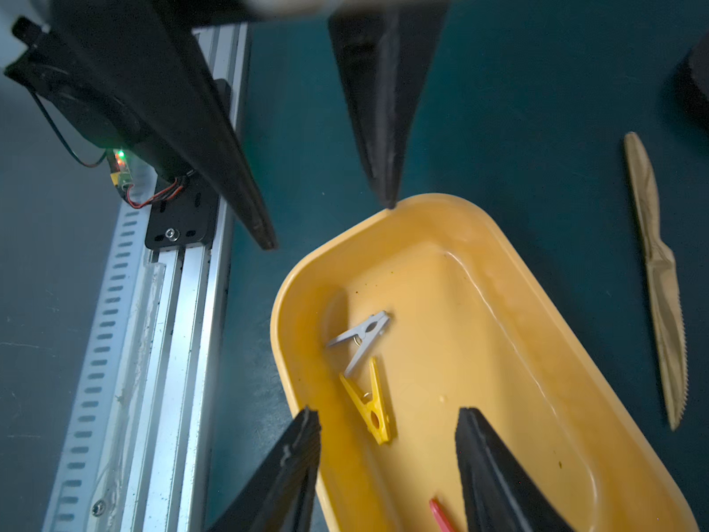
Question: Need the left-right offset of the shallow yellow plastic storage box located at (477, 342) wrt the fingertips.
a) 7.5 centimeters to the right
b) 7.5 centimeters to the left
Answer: a

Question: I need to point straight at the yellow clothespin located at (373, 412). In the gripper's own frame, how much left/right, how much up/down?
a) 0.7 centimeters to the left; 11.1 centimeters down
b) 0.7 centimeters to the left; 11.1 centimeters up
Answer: a

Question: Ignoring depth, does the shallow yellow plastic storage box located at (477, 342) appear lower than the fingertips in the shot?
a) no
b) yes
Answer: a

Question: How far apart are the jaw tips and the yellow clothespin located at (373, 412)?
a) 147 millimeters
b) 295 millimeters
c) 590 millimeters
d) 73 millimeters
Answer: a

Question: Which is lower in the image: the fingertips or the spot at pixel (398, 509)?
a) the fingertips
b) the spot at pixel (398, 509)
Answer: b

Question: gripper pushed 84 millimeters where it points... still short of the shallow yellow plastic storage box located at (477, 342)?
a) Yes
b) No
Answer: a

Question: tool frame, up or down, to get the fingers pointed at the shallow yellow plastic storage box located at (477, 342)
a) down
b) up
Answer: a

